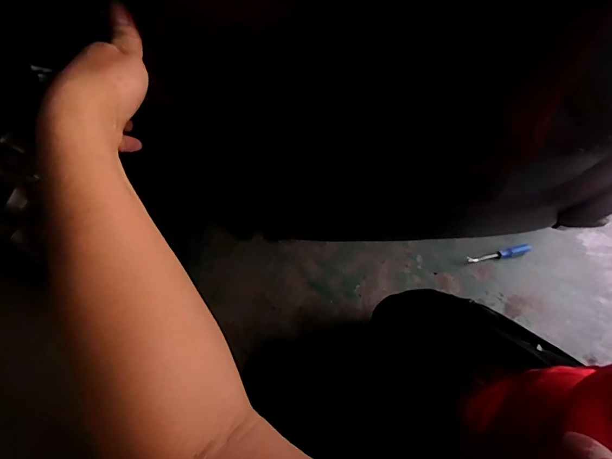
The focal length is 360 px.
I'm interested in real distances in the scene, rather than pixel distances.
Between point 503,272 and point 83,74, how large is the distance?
1073 millimetres

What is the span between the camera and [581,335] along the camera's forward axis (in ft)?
2.95

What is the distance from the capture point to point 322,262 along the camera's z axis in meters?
1.02

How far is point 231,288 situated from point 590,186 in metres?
0.78

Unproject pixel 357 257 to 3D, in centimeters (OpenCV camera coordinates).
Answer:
(14.7, 8.1, 103.3)

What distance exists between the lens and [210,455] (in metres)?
0.18

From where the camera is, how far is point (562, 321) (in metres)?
0.93

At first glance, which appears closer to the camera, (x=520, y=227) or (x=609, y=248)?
(x=520, y=227)

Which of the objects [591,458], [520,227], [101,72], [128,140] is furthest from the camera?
[520,227]

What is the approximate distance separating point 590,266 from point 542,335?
321 mm

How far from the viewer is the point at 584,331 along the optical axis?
2.972 ft

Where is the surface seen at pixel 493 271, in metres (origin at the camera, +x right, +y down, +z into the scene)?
(0.527, 0.118, 1.021)

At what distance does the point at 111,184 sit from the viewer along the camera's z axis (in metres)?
0.23

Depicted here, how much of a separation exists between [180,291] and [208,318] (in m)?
0.03

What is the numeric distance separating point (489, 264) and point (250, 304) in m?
0.68

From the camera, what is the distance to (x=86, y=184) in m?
0.22

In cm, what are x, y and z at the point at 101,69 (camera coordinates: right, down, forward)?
(-14.1, -11.0, 25.1)

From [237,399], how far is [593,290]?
113.6cm

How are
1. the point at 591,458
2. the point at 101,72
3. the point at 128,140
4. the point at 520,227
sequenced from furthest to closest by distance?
the point at 520,227
the point at 128,140
the point at 101,72
the point at 591,458

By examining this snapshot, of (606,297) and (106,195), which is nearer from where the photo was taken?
(106,195)

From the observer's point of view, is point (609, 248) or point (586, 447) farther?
point (609, 248)

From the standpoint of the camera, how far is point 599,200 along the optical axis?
0.49 metres

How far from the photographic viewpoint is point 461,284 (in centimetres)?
98.3
